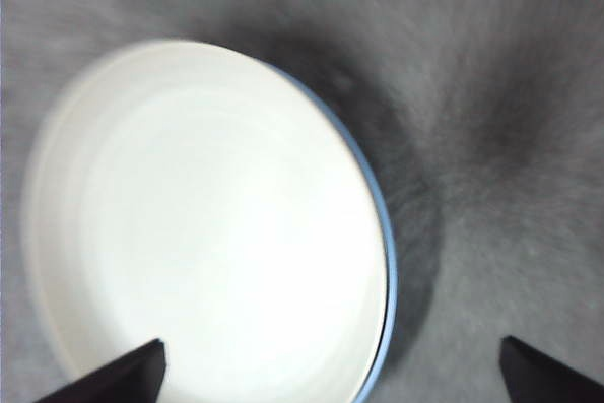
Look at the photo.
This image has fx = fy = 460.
Query: lateral offset of the white plate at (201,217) from the end effector's fingertips.
A: right: 2.7 inches B: left: 2.7 inches
Result: B
Query: If we only count the gripper's forward direction, how far is the white plate from the fingertips?
A: 4.7 inches B: 9.6 inches C: 2.3 inches
Result: A
